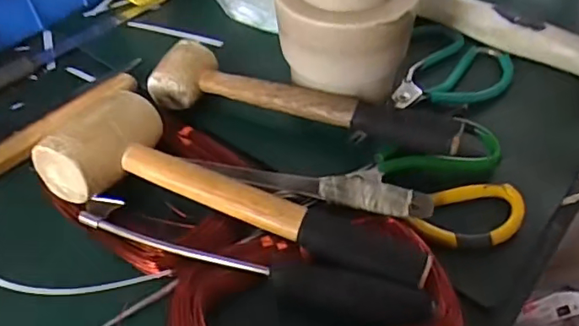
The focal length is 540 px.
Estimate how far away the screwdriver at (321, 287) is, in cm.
36.1
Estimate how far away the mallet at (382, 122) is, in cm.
45.1
